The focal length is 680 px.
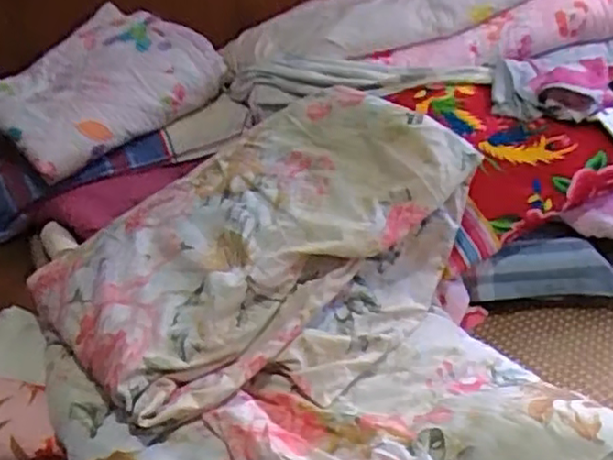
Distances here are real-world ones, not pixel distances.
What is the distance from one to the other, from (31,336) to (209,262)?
1.158ft

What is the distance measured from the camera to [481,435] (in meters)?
0.67

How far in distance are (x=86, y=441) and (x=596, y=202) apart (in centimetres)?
76.8

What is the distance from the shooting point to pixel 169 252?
87.3cm

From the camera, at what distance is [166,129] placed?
1.36 m

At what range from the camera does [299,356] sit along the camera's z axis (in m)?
0.79

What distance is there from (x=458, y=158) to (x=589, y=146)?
0.28m

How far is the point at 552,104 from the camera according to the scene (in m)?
1.03

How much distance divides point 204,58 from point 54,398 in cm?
78.6

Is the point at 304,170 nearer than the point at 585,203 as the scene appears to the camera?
Yes

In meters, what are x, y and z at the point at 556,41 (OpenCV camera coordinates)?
(0.556, -0.418, 1.535)

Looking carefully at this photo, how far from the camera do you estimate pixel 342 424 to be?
2.316 ft

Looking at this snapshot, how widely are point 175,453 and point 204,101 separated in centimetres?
87.8

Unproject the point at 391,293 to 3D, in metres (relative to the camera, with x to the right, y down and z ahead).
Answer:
(0.110, 0.082, 0.877)

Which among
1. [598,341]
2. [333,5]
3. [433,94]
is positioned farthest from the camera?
[333,5]

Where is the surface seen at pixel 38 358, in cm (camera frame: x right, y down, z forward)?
(-39.5, 19.0, 100.3)

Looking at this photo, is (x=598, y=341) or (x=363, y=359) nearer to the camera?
(x=363, y=359)

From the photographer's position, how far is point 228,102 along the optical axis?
4.779ft

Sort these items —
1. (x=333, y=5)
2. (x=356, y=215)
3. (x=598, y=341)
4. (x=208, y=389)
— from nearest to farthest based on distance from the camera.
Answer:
(x=208, y=389)
(x=356, y=215)
(x=598, y=341)
(x=333, y=5)

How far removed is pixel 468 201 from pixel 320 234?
0.807 ft

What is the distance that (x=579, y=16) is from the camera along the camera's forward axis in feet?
4.94

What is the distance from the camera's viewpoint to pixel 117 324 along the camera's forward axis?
80.4cm

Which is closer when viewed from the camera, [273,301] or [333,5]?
[273,301]
